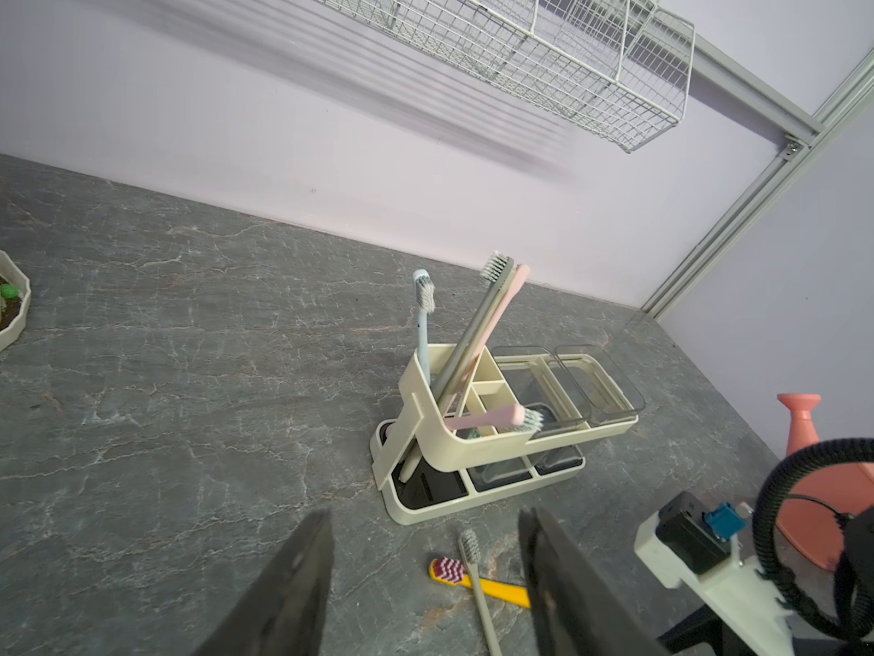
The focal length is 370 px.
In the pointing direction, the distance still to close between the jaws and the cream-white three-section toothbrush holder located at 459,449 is 11.4cm.
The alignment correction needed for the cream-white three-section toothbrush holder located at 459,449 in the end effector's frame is 2.5cm to the right and 8.5cm down.
